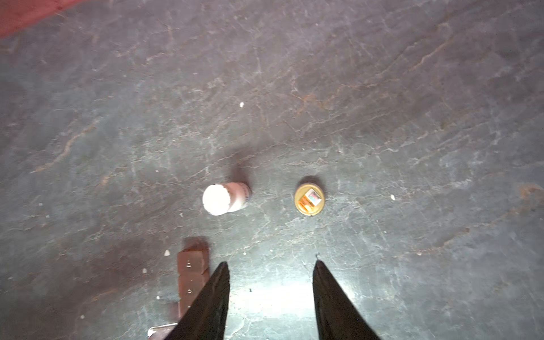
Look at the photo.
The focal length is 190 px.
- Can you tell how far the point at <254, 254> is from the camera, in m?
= 0.265
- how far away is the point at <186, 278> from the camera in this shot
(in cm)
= 25.9
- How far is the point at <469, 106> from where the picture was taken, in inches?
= 8.8
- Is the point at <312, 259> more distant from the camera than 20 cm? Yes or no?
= Yes
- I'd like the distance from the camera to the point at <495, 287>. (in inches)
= 8.0
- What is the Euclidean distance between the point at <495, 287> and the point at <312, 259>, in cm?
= 19.1
